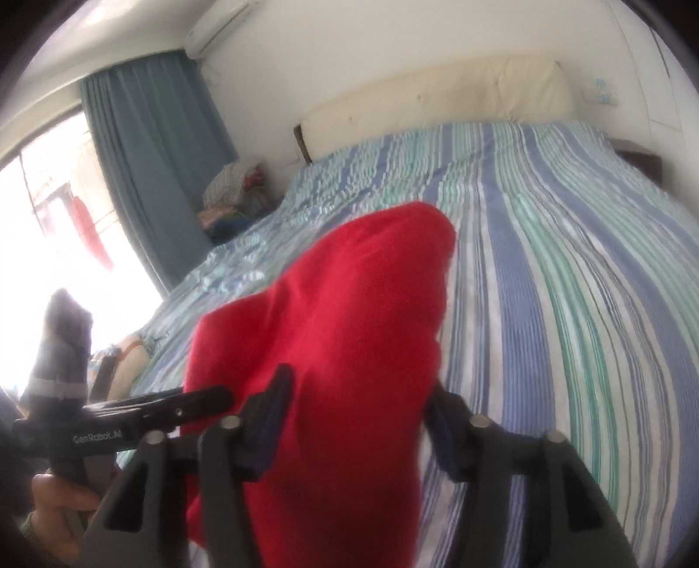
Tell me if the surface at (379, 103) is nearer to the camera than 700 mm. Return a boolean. false
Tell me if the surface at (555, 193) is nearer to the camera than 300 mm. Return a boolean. false
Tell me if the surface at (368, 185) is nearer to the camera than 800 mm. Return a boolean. false
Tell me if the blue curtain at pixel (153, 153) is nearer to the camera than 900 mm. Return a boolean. false
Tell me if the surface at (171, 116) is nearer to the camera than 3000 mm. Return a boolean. true
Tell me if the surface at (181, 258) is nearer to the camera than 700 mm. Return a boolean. false
